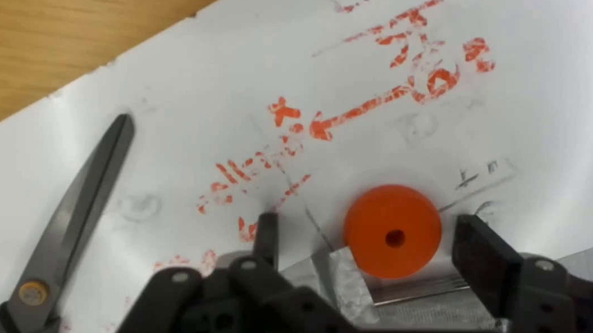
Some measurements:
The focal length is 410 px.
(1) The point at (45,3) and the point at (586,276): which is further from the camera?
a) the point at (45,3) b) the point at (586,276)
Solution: b
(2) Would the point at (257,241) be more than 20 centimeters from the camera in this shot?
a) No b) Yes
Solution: a
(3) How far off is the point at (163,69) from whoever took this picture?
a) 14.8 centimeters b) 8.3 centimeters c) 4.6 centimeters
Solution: a
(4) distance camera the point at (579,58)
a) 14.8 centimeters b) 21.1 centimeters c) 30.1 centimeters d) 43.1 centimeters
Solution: a
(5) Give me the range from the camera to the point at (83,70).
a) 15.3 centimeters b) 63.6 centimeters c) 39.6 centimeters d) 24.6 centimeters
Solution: a
